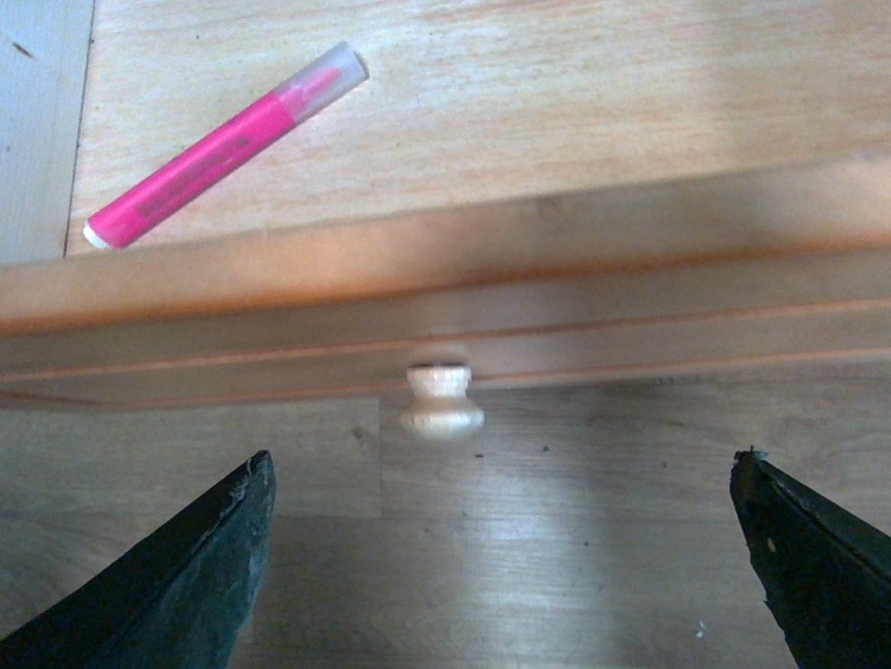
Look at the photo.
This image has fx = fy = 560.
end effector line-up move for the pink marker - left 4.1 inches; up 1.1 inches
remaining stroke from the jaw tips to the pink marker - 6.0 inches
